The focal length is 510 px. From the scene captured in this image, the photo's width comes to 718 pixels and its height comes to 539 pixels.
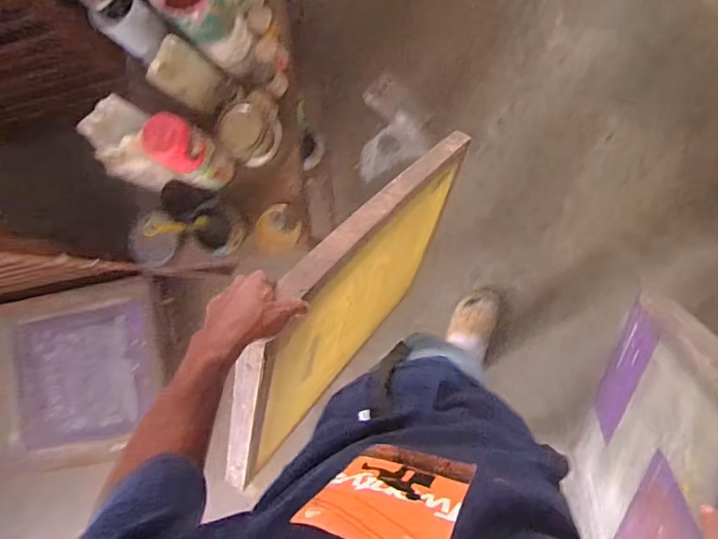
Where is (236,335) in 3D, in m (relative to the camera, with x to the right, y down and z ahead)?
(-0.126, 0.068, 0.532)

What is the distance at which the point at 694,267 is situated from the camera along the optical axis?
4.374ft

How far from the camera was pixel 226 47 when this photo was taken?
1082 mm

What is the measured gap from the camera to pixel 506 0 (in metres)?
1.451

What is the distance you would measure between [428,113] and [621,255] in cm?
64.6

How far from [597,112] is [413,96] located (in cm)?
50.6

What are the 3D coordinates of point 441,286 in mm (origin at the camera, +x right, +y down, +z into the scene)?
(228, 47, 1419)

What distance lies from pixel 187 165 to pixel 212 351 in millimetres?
601

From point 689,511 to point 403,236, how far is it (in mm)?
592

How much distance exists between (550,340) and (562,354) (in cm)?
4.7

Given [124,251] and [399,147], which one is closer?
[124,251]

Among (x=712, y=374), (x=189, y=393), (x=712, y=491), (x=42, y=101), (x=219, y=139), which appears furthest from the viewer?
(x=42, y=101)

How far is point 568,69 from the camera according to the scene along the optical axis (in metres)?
1.391

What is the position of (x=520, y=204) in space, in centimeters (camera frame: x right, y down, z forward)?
(44.5, -18.0, 141.0)

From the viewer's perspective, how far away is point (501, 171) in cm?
141.8

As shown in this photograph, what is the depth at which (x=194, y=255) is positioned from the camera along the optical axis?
1.151 metres

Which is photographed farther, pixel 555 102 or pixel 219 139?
pixel 555 102

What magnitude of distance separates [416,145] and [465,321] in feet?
1.634

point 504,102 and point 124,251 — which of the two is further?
point 504,102

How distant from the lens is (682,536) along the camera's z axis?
2.068 ft

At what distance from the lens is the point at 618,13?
1.347m

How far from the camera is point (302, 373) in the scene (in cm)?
80.6

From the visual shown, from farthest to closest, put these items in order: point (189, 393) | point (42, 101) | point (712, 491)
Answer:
point (42, 101) → point (712, 491) → point (189, 393)
